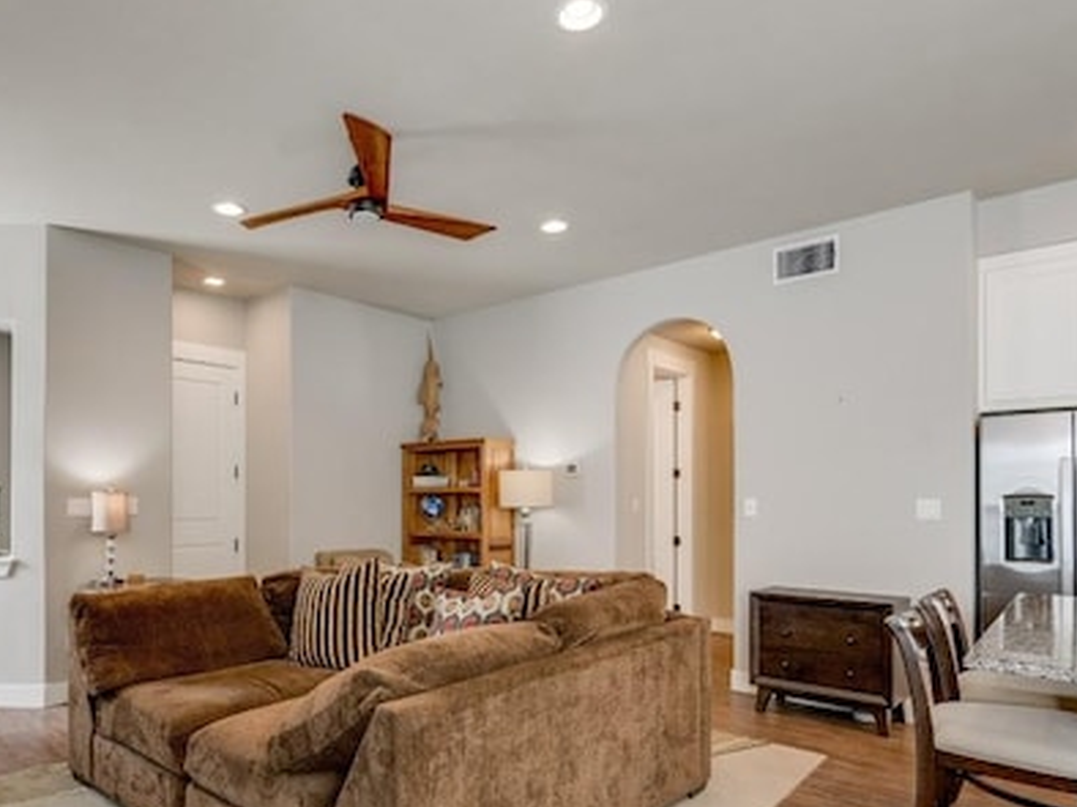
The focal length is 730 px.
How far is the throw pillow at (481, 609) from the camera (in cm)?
283.8
